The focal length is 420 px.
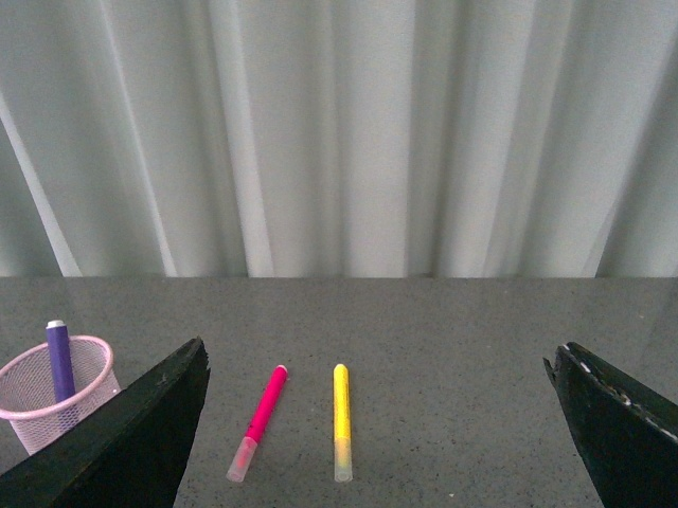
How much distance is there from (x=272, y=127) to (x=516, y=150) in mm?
322

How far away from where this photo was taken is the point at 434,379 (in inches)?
18.09

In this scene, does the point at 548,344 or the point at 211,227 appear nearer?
the point at 548,344

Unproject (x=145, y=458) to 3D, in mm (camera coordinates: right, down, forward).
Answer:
(-34, 36, 74)

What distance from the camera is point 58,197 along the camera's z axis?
1.946 feet

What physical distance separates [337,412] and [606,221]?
47.6cm

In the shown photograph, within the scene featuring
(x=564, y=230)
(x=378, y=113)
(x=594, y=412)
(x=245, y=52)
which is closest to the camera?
(x=594, y=412)

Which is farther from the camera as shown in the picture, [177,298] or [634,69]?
[177,298]

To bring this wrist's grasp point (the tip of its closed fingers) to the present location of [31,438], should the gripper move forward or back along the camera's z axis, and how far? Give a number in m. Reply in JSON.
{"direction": "forward", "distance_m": 0.210}

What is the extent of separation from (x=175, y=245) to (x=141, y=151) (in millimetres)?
147

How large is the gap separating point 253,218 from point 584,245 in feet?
1.619

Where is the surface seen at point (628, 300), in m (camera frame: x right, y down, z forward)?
(0.409, 0.058, 0.591)

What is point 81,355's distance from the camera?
36.9 cm

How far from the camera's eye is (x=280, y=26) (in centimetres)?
48.7

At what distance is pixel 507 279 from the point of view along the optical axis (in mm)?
641

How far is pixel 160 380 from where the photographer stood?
8.2 centimetres

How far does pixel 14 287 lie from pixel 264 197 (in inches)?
16.49

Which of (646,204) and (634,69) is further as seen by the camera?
(646,204)

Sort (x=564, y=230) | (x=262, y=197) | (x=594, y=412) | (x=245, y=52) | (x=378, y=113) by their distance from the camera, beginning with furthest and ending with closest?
(x=564, y=230) → (x=262, y=197) → (x=378, y=113) → (x=245, y=52) → (x=594, y=412)

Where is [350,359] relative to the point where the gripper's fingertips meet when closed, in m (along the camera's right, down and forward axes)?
(0.004, 0.094, 0.390)

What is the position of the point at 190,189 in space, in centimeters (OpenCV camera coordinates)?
(-21.5, -10.0, 60.5)

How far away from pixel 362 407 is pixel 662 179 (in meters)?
0.527

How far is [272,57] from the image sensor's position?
19.69 inches

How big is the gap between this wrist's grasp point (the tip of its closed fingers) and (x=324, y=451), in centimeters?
31.9

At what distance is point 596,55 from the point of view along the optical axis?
50.8 cm

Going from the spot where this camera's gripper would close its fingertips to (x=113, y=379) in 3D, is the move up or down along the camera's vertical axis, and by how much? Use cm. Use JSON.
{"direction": "down", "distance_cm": 7.4}

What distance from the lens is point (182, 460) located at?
88 mm
